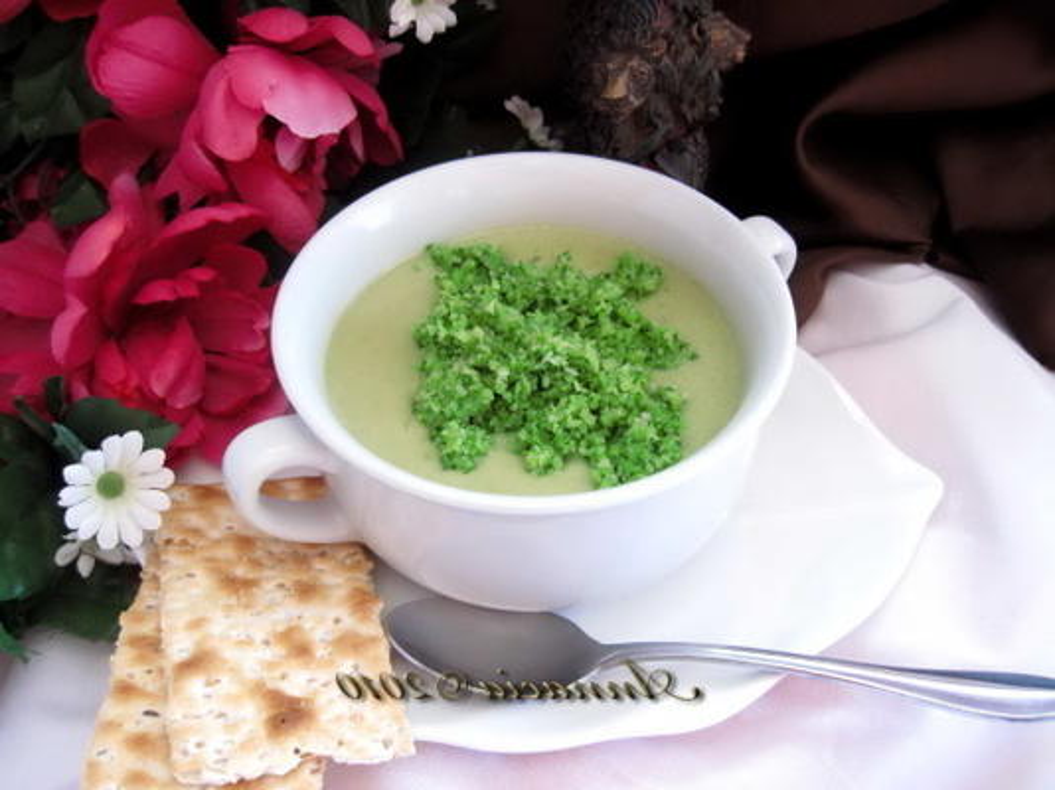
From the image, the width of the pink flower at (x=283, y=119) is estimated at 0.070 m.
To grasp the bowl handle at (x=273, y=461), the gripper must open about 0.031 m.
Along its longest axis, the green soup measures 0.097 m.
